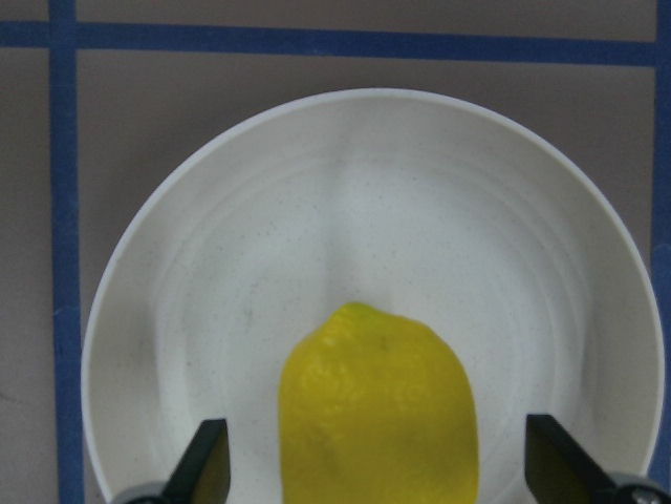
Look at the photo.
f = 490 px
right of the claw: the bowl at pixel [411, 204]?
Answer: yes
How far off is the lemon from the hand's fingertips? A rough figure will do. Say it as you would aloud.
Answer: thirty-five millimetres
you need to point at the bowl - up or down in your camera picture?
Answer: up
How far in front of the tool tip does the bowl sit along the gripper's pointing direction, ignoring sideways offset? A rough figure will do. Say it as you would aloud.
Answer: thirty-four millimetres
